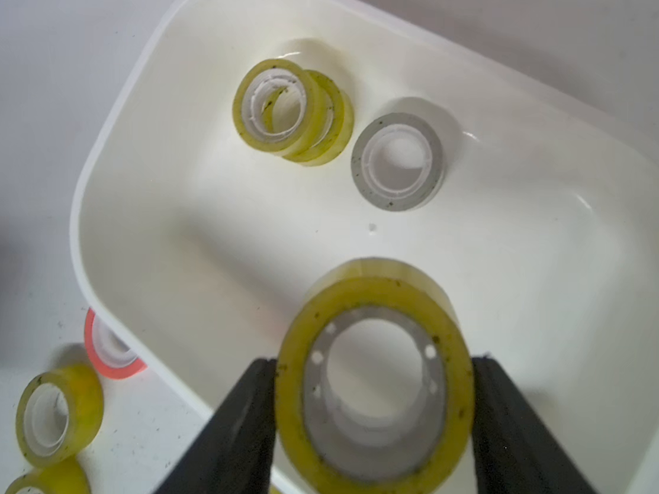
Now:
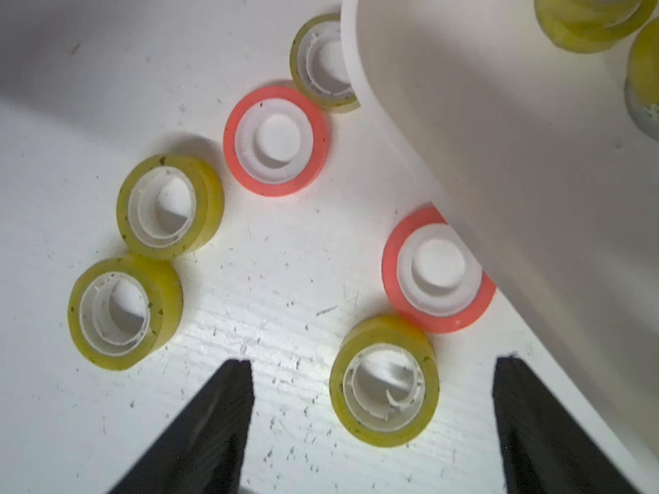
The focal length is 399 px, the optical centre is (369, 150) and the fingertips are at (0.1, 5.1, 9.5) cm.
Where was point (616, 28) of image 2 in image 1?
[322, 142]
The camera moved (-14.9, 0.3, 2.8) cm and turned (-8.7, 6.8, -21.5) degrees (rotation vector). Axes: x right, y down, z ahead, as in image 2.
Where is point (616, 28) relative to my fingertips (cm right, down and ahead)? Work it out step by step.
Same point in image 1: (322, 142)
Lens distortion: small
With the camera's turn undone = (322, 142) rotated by (8.7, -6.8, 21.5) degrees = (291, 55)
Parallax in x = 291 - 616 = -325 px
Pixels from centre = 291 - 369 = -78 px
Depth = (focal length × move right - pixels from centre × move ahead) / parallax = (399 × (-14.9) - (-78) × 2.8) / (-325) = (-5945.1 - (-218.4)) / (-325) = -5726.7 / (-325) = 17.6 cm
Right of the camera ≈ 10.9 cm
Down from the camera ≈ -5.0 cm
From the fingertips = (right, down, depth) - fingertips = (10.9, -5.0, 17.6) - (0.1, 5.1, 9.5) = (10.8, -10.1, 8.1) cm
Would the fingertips close on that exact spot? no
